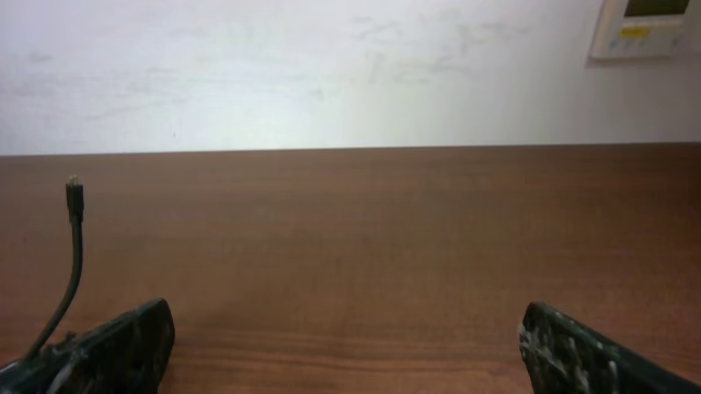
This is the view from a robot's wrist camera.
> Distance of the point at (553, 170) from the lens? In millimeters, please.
536
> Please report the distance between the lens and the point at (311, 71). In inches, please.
22.5
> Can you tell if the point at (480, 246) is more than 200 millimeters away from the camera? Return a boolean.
true
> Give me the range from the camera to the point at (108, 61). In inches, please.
22.8
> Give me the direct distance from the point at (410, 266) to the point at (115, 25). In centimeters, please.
57.7
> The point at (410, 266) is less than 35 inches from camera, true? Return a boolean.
true
